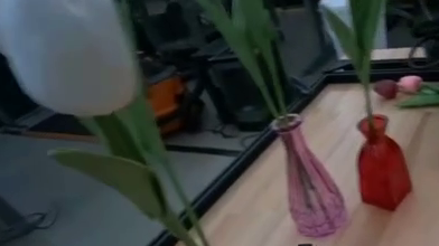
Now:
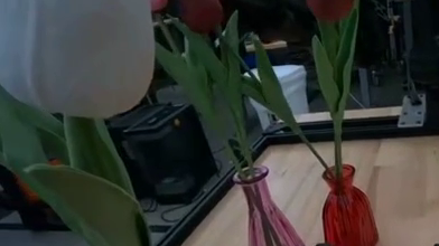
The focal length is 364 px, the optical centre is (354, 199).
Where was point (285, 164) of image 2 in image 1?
[341, 104]
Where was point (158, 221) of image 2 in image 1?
[237, 147]
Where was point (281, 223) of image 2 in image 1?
[315, 168]
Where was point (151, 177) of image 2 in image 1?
[232, 105]
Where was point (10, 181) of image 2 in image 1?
hidden
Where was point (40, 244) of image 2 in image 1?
hidden
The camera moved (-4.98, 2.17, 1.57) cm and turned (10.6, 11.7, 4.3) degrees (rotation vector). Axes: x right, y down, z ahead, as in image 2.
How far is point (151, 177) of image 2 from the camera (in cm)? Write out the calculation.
In image 1: (232, 105)
Lens distortion: small
Without the rotation = (232, 105) rotated by (-10.6, -11.7, -4.3) degrees = (142, 182)
Disparity in x = 142 - 151 = -9 px, too small to triangulate
Depth ≈ 230.1 cm
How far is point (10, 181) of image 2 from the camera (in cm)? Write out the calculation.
In image 1: hidden, so can't triangulate
Depth ≈ 217.0 cm
